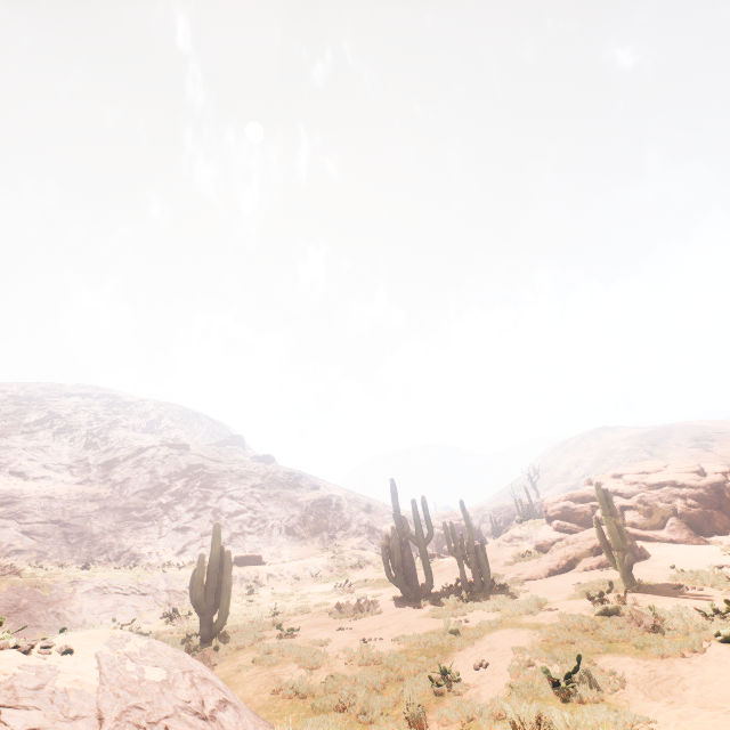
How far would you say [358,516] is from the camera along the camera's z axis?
49.2 metres

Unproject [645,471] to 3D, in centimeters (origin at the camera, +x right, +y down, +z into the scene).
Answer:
(2003, 763, 2611)

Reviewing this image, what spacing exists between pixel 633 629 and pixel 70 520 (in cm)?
4880

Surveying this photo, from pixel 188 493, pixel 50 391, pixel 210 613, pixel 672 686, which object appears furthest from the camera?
pixel 50 391

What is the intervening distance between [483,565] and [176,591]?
1721 centimetres

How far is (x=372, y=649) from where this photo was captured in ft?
30.9

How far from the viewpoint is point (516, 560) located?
2297 centimetres

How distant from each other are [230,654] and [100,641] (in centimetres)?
819

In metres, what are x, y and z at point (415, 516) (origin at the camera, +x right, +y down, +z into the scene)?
(2.60, 7.74, 18.69)

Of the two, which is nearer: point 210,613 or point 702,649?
point 702,649

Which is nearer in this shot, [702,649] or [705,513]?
[702,649]

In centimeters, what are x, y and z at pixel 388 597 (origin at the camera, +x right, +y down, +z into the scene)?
(122, 1211, 1905)

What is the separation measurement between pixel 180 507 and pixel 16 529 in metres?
14.7

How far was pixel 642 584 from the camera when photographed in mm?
12602

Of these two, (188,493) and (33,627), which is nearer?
(33,627)

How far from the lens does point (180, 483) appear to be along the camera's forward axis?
163ft

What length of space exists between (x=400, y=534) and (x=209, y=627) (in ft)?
30.4

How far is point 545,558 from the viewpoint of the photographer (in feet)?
65.4

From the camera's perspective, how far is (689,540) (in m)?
19.5

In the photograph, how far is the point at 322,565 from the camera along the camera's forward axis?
29625 mm

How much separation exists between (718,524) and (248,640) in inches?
945

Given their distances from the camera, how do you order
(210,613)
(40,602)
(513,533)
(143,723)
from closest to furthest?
(143,723) → (210,613) → (40,602) → (513,533)

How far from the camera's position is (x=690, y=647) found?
720 centimetres
